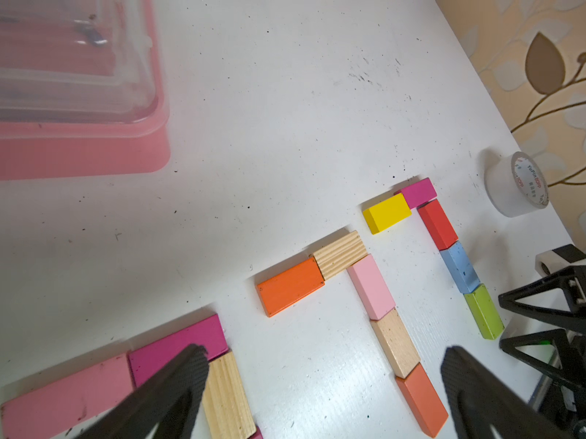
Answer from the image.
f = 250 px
Please say distance from gripper finger tip until the yellow block @ (392, 211). Give it in mm.
Around 231 mm

quick check: the red block @ (443, 233) left or right of the tool tip
Right

Should the end effector go left or right so it's aligned with the blue block @ (455, 256)?
Right

Horizontal alignment with the magenta block @ (204, 334) requires moving which way, left or right?
Left

How far left or right of the fingertips is the green block @ (479, 302), in mm?
Right: 203 mm

How far should I advance the hand so its fingertips are level with the blue block @ (455, 256), in mm?
Around 209 mm

Would the gripper still be short of the magenta block @ (204, 334) after advancing 100 mm in the direction it points?
No

